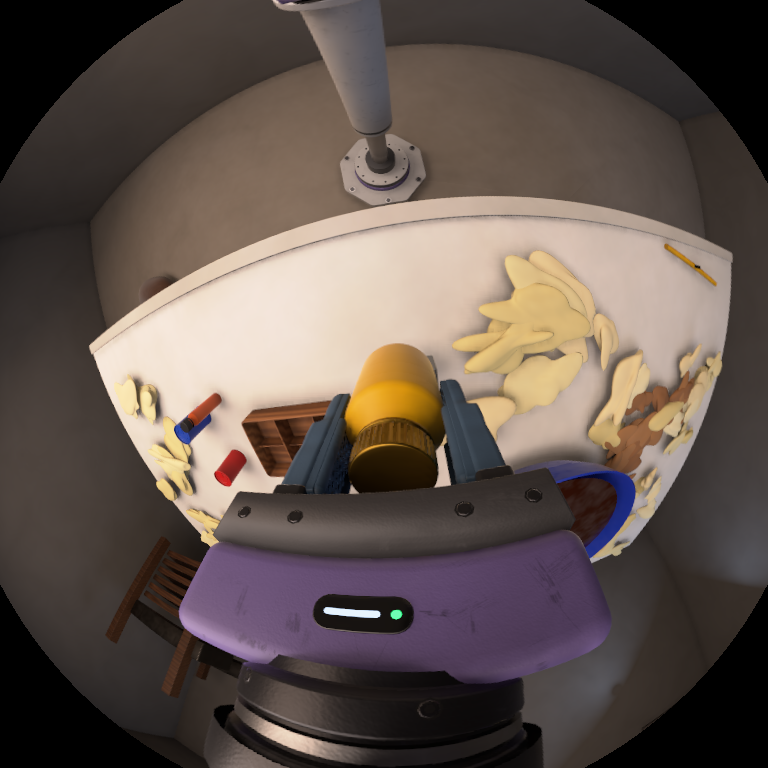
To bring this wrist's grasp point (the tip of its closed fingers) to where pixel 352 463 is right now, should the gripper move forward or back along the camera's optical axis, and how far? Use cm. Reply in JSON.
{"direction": "back", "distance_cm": 5.7}

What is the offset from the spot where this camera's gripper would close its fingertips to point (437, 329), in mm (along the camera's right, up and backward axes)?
(85, 109, -288)

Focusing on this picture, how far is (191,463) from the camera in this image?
2.161 ft

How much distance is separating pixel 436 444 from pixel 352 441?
41 mm

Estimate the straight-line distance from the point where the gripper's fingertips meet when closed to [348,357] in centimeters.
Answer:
33.5

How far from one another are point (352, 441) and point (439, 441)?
1.68 inches

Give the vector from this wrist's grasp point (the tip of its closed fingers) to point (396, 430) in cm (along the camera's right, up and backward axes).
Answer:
(-0.3, -0.4, 5.5)

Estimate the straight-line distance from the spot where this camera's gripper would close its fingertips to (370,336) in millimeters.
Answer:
318

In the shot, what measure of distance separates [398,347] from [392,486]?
9.2 centimetres

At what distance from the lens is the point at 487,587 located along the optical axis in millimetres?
35

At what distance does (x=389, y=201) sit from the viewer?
0.911 meters

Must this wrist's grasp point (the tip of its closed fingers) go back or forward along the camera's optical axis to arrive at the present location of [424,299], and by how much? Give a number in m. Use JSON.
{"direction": "forward", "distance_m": 0.267}

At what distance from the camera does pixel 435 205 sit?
34.3 cm

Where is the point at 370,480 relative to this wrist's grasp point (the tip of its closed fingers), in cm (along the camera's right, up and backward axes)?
(-1.3, -2.4, 5.4)

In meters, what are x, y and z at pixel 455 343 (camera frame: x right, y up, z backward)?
(0.120, 0.068, -0.425)

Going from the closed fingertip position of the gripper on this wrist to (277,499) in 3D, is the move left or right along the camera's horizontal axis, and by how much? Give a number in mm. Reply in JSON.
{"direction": "left", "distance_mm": 39}

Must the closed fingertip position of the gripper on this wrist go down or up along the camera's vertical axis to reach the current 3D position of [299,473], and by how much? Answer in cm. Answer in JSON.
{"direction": "down", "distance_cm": 2.0}

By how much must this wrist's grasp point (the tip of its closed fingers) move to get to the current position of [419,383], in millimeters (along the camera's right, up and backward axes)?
(8, 14, 32)

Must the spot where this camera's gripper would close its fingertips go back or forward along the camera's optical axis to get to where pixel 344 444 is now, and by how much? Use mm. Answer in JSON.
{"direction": "back", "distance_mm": 27}

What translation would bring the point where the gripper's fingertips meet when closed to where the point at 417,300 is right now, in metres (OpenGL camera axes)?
(0.048, 0.154, -0.269)
